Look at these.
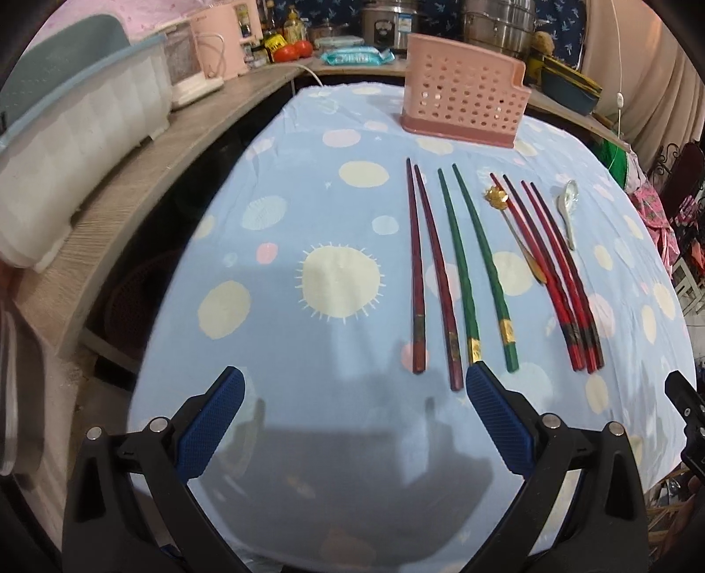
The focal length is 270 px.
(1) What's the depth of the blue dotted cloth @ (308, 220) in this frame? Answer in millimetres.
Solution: Somewhere near 238 mm.
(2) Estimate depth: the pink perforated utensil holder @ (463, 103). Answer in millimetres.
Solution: Its depth is about 288 mm.
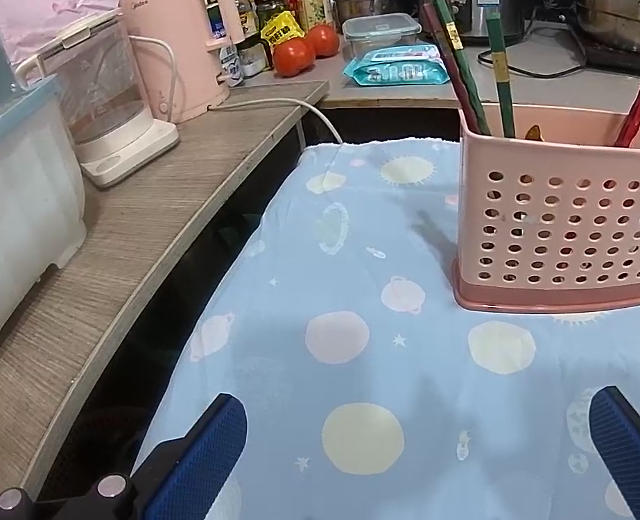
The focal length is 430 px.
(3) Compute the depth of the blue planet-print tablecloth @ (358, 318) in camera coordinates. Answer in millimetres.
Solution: Depth: 331 mm.
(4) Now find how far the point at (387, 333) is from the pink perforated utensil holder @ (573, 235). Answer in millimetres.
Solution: 155 mm
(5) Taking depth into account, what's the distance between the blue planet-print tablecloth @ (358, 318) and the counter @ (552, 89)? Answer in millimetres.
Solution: That's roughly 518 mm.
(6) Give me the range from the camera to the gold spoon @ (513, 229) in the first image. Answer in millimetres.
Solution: Roughly 235 mm.
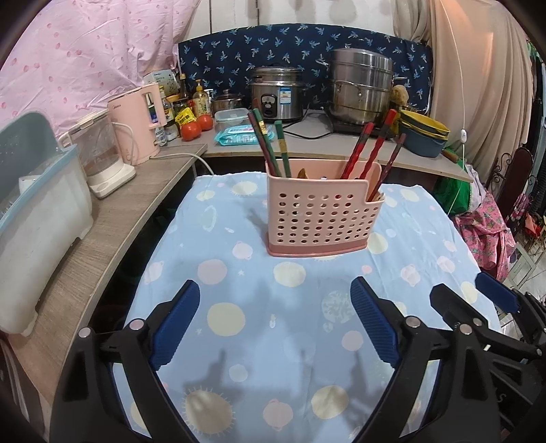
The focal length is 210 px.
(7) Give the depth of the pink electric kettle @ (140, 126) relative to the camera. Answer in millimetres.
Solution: About 508 mm.
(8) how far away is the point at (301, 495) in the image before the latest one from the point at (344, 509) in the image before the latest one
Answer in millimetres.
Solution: About 29 mm apart.
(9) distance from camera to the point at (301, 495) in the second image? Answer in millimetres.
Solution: Maybe 239 mm.
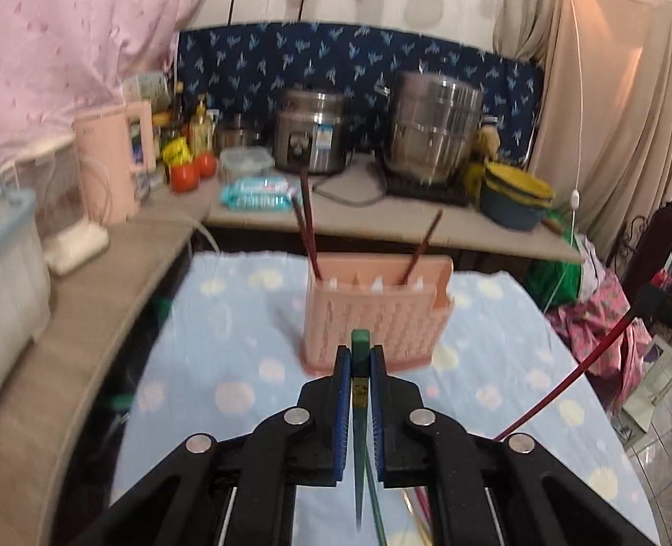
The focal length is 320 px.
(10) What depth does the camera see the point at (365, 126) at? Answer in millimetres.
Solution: It's 1151 mm away.
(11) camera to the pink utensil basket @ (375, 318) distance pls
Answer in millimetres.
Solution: Close to 356 mm.
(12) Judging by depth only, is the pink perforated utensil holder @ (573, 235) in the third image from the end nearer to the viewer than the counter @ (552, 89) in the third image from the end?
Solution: Yes
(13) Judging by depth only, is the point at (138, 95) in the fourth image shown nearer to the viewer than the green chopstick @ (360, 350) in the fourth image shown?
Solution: No
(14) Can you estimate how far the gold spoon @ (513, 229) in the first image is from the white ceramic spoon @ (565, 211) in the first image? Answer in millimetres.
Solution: About 111 mm, straight-line.
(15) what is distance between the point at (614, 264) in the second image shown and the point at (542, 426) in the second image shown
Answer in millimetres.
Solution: I get 134 mm.
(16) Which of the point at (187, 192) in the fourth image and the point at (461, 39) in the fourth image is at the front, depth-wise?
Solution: It's the point at (187, 192) in the fourth image.
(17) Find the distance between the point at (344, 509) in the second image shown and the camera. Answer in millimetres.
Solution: The point at (344, 509) in the second image shown sits about 227 mm away.
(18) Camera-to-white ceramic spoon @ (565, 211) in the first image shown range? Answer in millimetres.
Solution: 251 mm or so.
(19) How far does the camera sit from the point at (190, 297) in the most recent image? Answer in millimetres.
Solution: Around 484 mm.
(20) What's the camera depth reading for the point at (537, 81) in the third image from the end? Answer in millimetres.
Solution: The point at (537, 81) in the third image from the end sits about 600 mm away.
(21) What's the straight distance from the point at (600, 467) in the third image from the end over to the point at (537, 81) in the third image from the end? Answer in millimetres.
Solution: The distance is about 620 mm.
